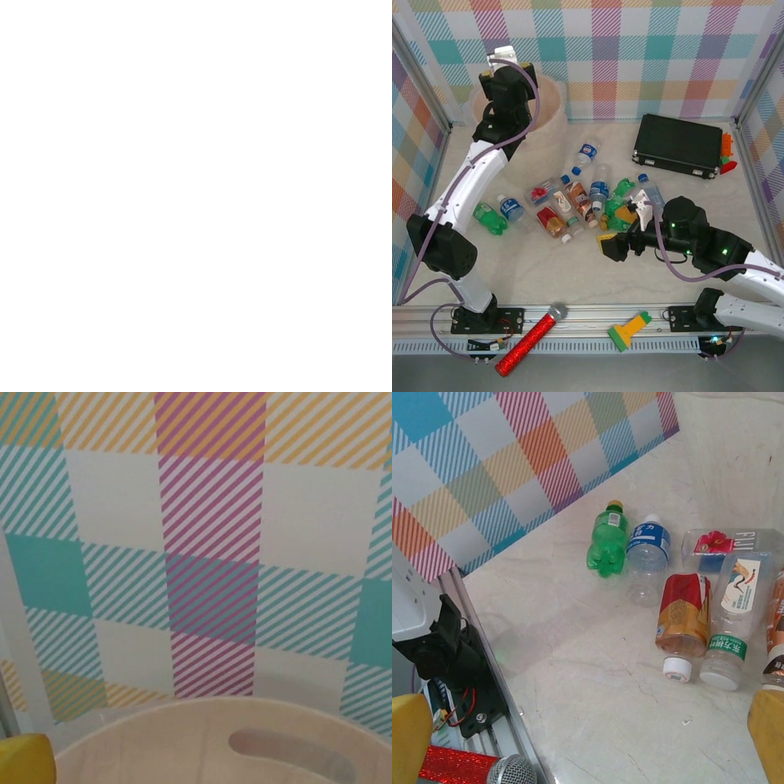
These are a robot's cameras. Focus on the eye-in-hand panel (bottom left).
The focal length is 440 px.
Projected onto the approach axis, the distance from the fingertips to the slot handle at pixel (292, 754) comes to 16cm.
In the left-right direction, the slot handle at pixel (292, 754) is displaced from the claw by 5cm to the right.
